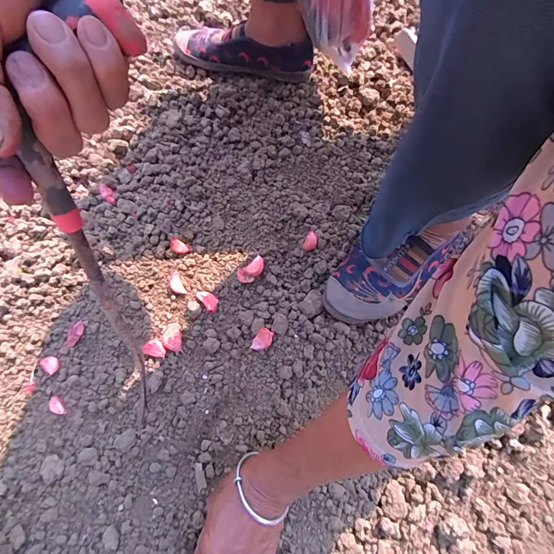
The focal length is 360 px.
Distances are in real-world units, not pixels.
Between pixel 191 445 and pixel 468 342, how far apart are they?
349mm

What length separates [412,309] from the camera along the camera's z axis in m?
0.23

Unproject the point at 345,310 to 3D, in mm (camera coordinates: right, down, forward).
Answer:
(85, 42, 442)

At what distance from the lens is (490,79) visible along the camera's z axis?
148mm

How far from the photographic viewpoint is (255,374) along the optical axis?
436mm

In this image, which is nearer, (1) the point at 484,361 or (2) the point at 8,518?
(1) the point at 484,361

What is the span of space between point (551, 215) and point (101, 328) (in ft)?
1.53

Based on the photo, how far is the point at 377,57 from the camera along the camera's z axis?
0.62 meters

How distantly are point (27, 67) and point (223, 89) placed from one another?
1.564 ft

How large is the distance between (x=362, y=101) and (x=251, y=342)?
441mm

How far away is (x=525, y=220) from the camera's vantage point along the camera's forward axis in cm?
14.5

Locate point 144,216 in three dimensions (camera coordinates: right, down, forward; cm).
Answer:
(-19.1, -8.7, 51.1)

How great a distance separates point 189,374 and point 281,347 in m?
0.12

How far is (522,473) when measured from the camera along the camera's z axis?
42.7cm

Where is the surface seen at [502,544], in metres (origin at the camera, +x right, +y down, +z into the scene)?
(0.259, 0.308, 0.408)

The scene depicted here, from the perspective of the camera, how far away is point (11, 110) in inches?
6.48

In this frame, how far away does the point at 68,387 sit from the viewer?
0.43m

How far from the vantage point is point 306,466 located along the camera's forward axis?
28.9 centimetres

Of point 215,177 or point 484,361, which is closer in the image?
point 484,361

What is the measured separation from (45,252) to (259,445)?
378 millimetres

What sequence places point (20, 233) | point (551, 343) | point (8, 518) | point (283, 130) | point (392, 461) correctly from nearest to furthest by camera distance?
point (551, 343) < point (392, 461) < point (8, 518) < point (20, 233) < point (283, 130)

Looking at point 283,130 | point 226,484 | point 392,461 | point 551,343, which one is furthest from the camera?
point 283,130

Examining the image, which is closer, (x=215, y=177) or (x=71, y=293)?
(x=71, y=293)
